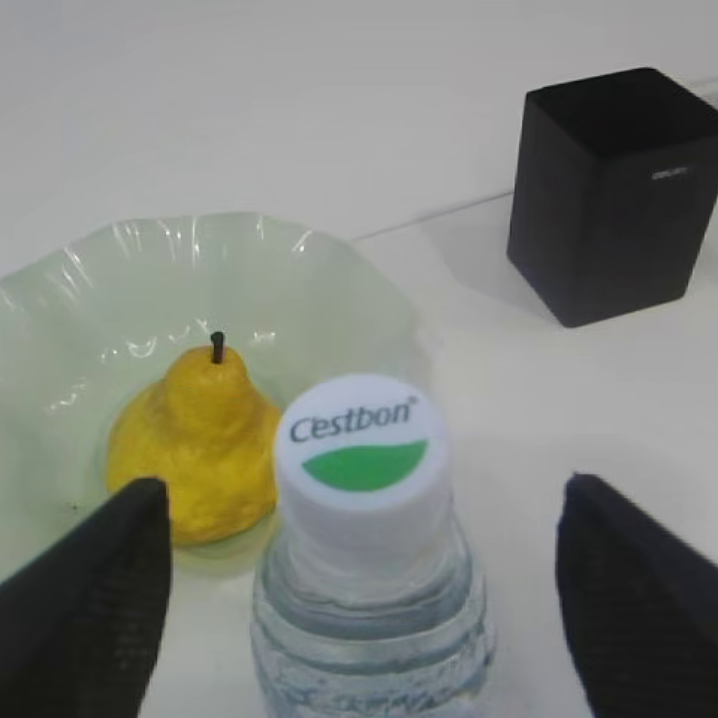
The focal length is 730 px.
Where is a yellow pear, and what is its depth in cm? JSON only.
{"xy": [196, 433], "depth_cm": 26.7}
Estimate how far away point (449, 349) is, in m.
0.388
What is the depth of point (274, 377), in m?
0.376
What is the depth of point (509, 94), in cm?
58.3
